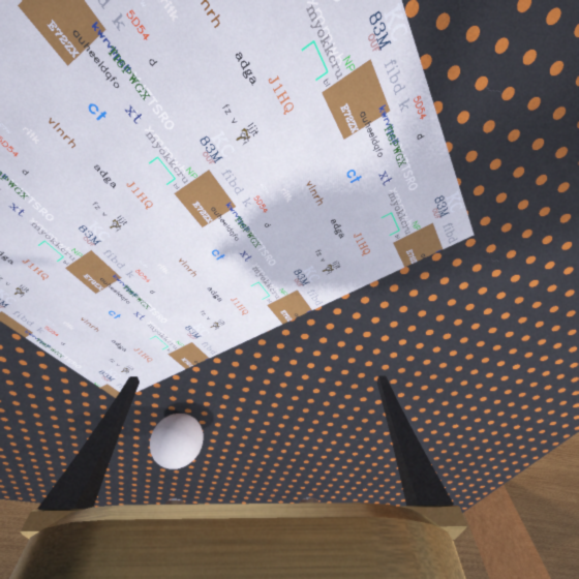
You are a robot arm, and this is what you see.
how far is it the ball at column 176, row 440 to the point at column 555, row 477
~213.9cm
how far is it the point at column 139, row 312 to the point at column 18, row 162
~10.5cm
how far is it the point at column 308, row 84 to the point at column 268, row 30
~2.6cm
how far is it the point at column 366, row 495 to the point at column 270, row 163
~39.7cm
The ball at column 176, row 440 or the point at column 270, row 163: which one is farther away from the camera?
The ball at column 176, row 440
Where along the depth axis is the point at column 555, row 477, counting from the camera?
~164.4cm
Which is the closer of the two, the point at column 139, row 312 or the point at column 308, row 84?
The point at column 308, row 84
